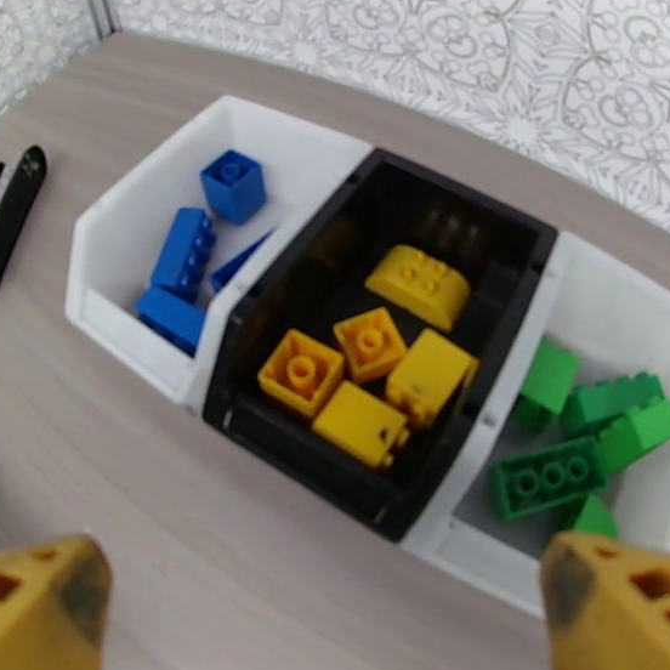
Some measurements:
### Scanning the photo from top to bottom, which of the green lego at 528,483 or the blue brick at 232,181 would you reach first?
the blue brick

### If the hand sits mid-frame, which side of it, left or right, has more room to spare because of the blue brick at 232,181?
right

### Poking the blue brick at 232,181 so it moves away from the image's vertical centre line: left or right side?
right

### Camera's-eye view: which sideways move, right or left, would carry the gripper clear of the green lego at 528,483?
left

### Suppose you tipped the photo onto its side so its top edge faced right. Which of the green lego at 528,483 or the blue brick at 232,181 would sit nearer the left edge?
the green lego

